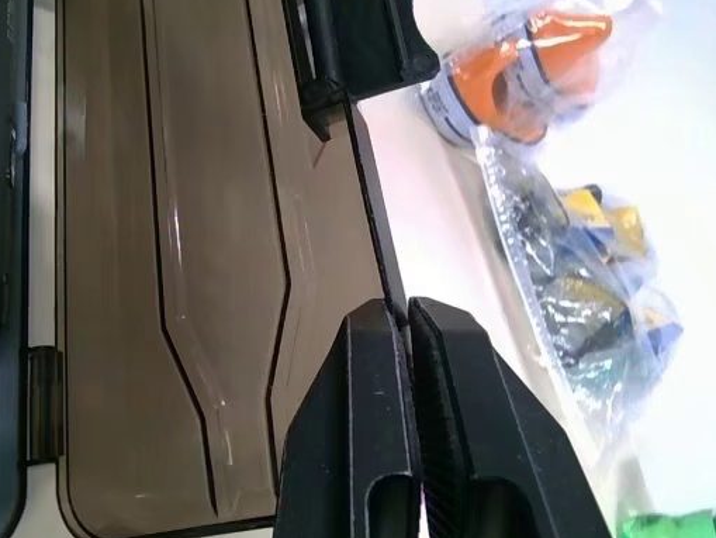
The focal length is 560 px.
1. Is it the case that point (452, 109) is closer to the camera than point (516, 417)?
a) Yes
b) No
b
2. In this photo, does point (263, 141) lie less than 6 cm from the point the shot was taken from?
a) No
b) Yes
a
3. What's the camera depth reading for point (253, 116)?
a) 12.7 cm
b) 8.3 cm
a
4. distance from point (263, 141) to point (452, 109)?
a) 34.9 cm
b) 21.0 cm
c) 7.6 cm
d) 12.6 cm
a
